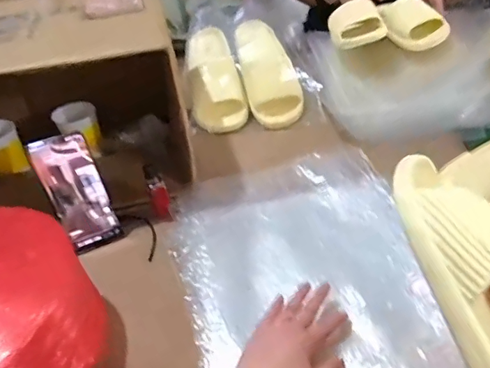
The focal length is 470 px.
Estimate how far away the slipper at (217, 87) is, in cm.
90.7
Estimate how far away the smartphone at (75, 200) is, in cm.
64.8
